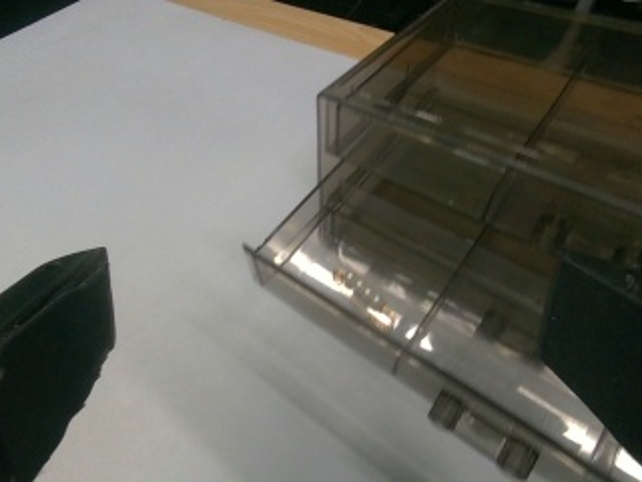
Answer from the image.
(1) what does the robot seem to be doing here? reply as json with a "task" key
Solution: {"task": "opening or closing a drawer"}
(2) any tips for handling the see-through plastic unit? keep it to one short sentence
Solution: move it gently and avoid twisting it, since thin, hard plastic can crack.
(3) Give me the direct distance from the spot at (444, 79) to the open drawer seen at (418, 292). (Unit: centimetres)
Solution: The direct distance between the spot at (444, 79) and the open drawer seen at (418, 292) works out to 12.4 centimeters.
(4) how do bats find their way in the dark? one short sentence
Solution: many bats make high-pitched calls and listen for the echoes.
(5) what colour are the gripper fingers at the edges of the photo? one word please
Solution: black
